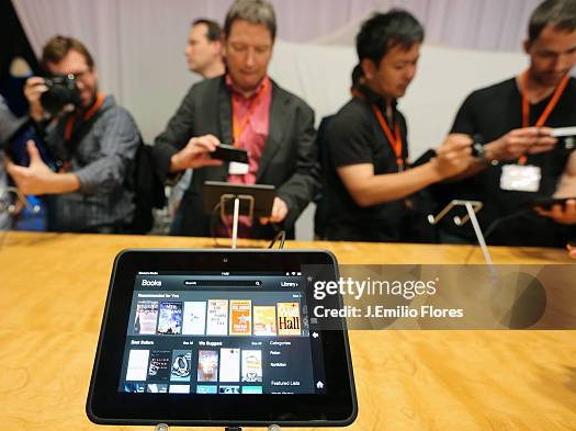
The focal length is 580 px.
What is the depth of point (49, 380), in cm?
107.3
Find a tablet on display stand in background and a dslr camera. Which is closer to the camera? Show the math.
Tablet on display stand in background: at (237, 202), depth ≈ 154.9 cm
Dslr camera: at (59, 93), depth ≈ 205.5 cm
Comparison: 154.9 < 205.5
Answer: tablet on display stand in background
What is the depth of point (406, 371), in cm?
111.8
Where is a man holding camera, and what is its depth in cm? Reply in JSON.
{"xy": [79, 146], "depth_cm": 217.9}
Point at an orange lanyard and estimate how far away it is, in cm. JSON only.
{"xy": [545, 110], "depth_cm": 203.2}
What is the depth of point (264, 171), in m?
2.037
